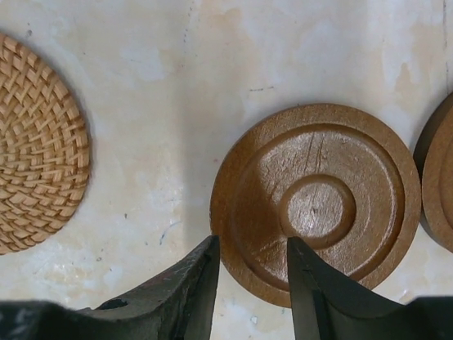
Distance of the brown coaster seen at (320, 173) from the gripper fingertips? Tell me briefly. The gap is 48mm.
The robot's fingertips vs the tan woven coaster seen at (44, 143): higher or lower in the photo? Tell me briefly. The robot's fingertips are lower in the photo.
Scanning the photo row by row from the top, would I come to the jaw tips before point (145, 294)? Yes.
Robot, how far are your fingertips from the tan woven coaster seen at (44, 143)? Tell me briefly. About 106mm straight-line.
